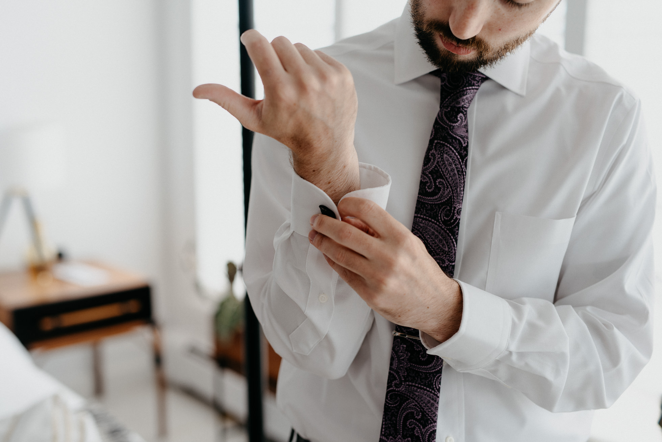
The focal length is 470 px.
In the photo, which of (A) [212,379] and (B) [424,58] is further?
(A) [212,379]

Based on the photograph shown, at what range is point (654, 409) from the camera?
1164mm

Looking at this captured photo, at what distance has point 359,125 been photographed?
0.73 metres

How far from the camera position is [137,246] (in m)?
2.77

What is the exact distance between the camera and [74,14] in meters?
2.35

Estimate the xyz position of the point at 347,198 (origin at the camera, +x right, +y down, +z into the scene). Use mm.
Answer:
(17, -24, 497)

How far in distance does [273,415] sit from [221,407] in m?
0.43

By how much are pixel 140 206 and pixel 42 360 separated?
0.93 m

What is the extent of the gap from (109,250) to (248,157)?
2.14 metres

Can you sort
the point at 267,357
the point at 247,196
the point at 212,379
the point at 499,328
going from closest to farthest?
the point at 499,328 → the point at 247,196 → the point at 267,357 → the point at 212,379

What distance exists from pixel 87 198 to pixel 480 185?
239 cm

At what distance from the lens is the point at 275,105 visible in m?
0.42

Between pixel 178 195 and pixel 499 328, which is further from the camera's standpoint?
pixel 178 195

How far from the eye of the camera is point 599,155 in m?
0.66

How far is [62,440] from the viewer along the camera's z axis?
98cm

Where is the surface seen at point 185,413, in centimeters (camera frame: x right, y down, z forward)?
(-77, 102, 250)

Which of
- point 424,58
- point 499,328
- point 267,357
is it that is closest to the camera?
point 499,328

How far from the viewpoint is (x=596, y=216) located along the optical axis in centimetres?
66

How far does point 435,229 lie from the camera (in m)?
0.64

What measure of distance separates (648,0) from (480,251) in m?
0.86

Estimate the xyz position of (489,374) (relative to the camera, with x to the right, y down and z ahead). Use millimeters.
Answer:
(206, 199, 613)

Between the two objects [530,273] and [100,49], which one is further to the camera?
[100,49]

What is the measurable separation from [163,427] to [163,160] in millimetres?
1465
